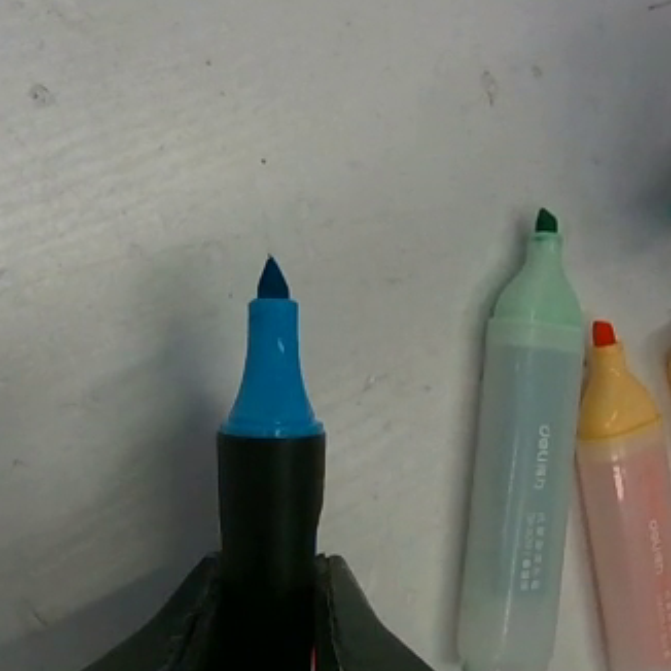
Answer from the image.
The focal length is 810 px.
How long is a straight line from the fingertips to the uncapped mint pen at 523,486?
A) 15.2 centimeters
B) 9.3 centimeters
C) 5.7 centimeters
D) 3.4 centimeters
C
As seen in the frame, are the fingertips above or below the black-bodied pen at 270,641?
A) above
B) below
A
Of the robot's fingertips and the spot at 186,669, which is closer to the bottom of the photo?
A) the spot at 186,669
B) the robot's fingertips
A
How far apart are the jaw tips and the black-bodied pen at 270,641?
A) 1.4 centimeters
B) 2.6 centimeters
B
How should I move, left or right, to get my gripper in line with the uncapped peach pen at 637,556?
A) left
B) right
B
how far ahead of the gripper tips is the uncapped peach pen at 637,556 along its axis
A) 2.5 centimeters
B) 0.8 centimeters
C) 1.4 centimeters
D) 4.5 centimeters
A
